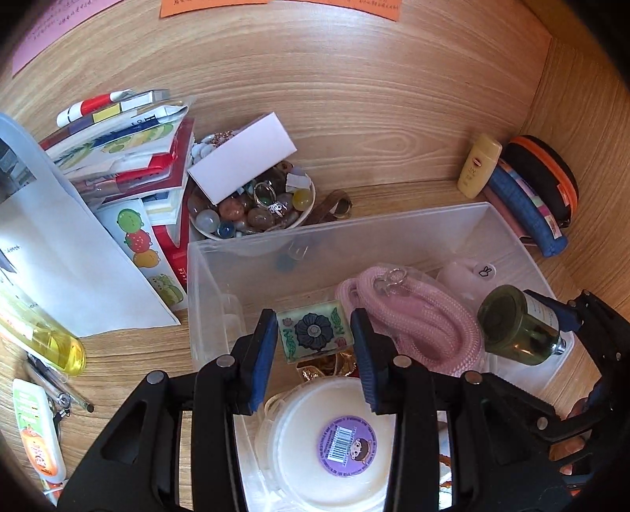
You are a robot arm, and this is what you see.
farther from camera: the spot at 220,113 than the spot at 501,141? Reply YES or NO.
NO
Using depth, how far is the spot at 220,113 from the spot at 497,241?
about 27.9 cm
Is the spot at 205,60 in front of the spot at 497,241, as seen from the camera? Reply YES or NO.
YES
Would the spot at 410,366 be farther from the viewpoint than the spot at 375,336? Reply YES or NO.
NO
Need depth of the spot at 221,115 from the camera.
about 17.7 cm
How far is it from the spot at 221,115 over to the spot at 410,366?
about 22.5 cm
